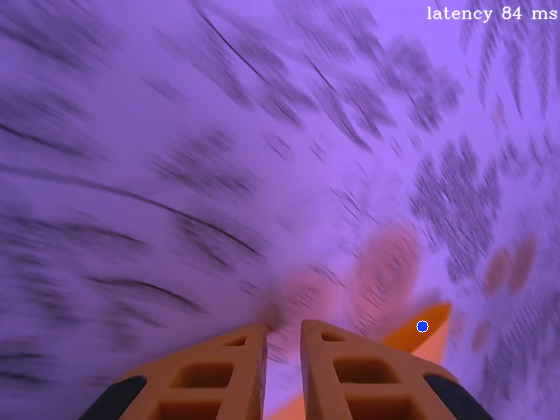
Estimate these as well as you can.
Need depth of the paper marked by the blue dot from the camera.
140 mm

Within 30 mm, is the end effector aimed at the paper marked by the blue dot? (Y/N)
N

